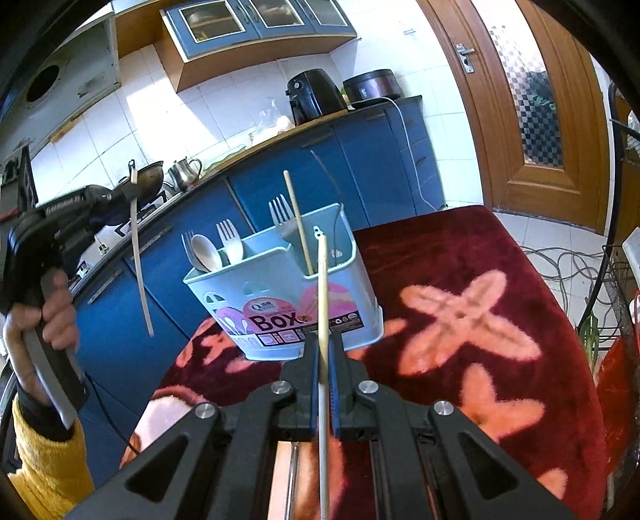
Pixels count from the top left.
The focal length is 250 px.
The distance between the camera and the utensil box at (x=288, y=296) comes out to 22.8 centimeters.
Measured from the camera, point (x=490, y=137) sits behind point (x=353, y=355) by 69.6 centimeters.
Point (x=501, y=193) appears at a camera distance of 111.6 centimeters.
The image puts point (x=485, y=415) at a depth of 13.6 centimeters.
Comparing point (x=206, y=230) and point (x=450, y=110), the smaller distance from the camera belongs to point (x=206, y=230).
